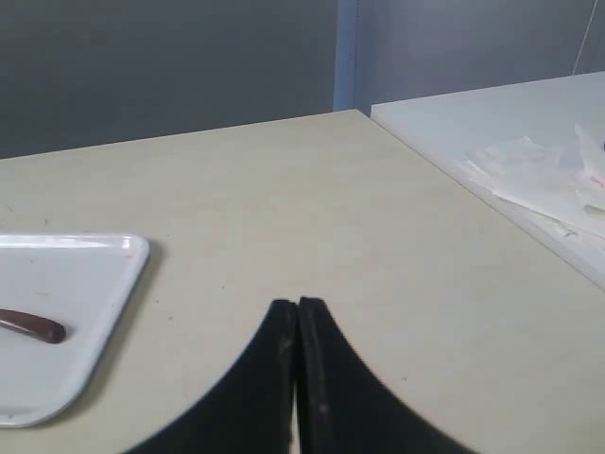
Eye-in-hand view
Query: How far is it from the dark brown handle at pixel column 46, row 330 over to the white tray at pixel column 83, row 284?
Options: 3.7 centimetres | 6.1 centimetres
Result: 6.1 centimetres
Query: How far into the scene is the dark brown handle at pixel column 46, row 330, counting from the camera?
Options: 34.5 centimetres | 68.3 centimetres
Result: 34.5 centimetres
